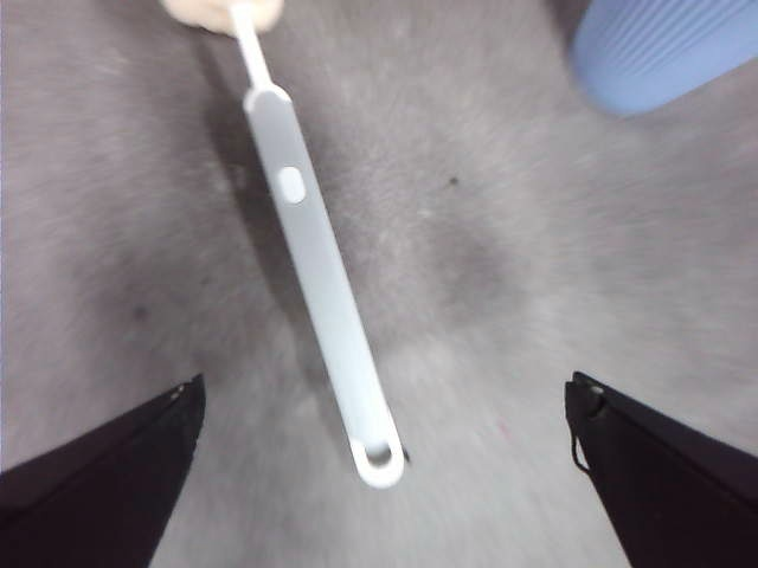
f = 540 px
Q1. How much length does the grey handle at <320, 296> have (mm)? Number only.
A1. 171

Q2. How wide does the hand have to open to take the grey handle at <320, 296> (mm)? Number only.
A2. 19

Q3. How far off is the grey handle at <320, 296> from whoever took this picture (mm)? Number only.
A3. 220

